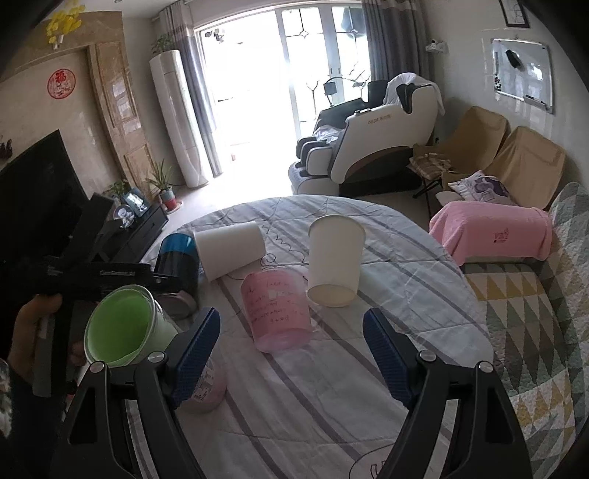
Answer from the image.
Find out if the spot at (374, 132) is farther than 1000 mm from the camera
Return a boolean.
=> true
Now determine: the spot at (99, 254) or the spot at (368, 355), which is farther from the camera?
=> the spot at (99, 254)
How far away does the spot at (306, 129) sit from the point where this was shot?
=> about 2499 mm
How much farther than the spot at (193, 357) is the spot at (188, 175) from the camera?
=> about 2323 mm
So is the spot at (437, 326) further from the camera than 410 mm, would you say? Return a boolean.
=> false
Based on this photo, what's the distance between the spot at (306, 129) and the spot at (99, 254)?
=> about 2531 mm
